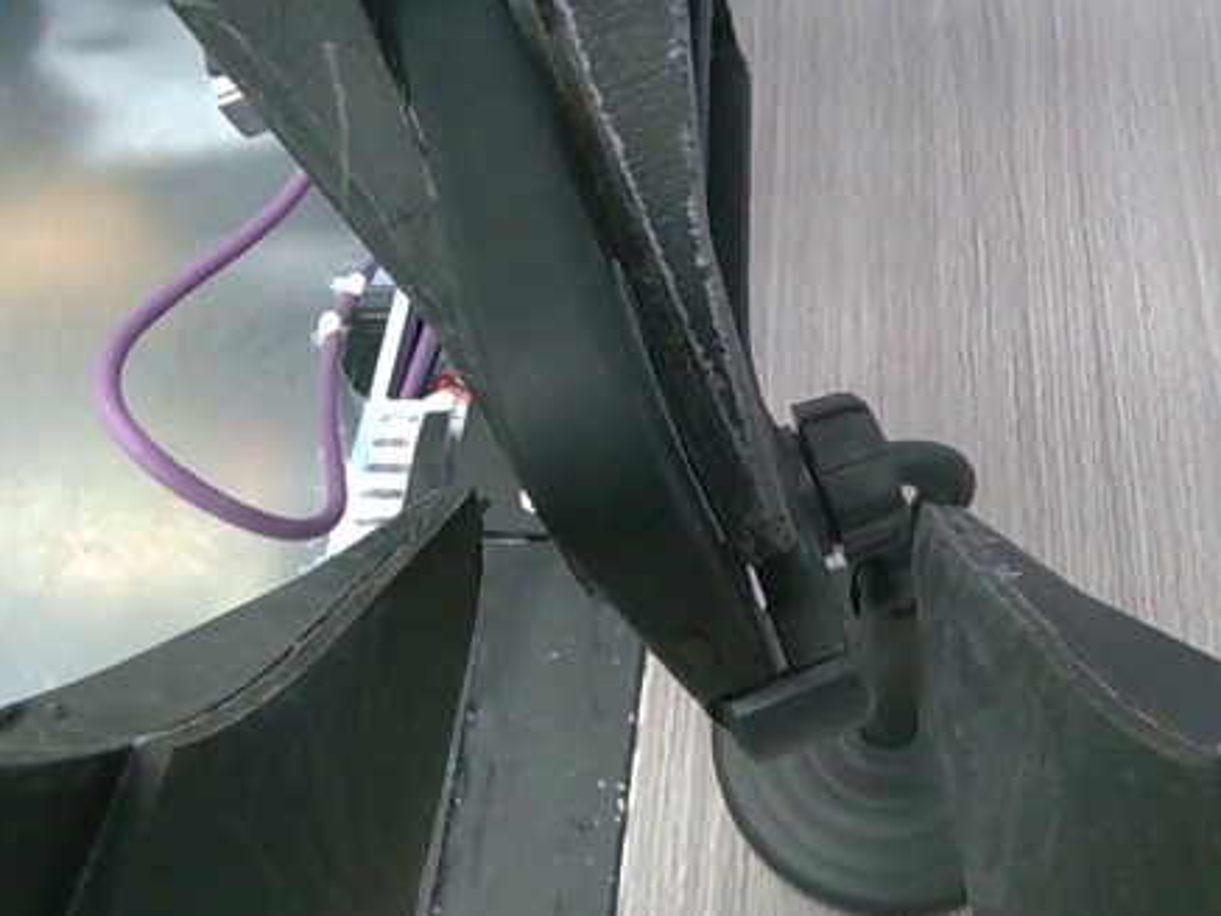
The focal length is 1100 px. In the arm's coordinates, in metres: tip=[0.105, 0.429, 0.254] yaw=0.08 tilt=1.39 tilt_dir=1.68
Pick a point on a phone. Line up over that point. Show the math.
Phone: at (529, 325)
Where the gripper would land: (693, 527)
Gap right in the picture ~ -0.006 m
Gap up in the picture ~ -0.004 m
Picture right, in the arm's axes = (cos(yaw), sin(yaw)) = (cos(0.08), sin(0.08)) = (0.997, 0.080)
Picture up, in the arm's axes = (-sin(yaw), cos(yaw)) = (-0.080, 0.997)
Move = gap right * picture right + gap up * picture up = -0.006 * (0.997, 0.080) + (-0.004) * (-0.080, 0.997) = (-0.006, -0.004) m
Goal = tip + move = (0.105, 0.429) + (-0.006, -0.004) = (0.099, 0.425) m
Distance to move = sqrt((-0.006)**2 + (-0.004)**2) = 0.007 m
Lined up already (within 0.02 m)? 0.007 < 0.02, so yes
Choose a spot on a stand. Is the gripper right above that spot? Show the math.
Stand: at (859, 828)
Where the gripper would land: (693, 527)
Gap right in the picture ~ 0.022 m
Gap up in the picture ~ -0.007 m
Picture right, in the arm's axes = (cos(yaw), sin(yaw)) = (cos(0.08), sin(0.08)) = (0.997, 0.080)
Picture up, in the arm's axes = (-sin(yaw), cos(yaw)) = (-0.080, 0.997)
Move = gap right * picture right + gap up * picture up = 0.022 * (0.997, 0.080) + (-0.007) * (-0.080, 0.997) = (0.022, -0.005) m
Goal = tip + move = (0.105, 0.429) + (0.022, -0.005) = (0.127, 0.424) m
Distance to move = sqrt(0.022**2 + (-0.005)**2) = 0.023 m
Lined up (within 0.02 m)? 0.023 >= 0.02, so no
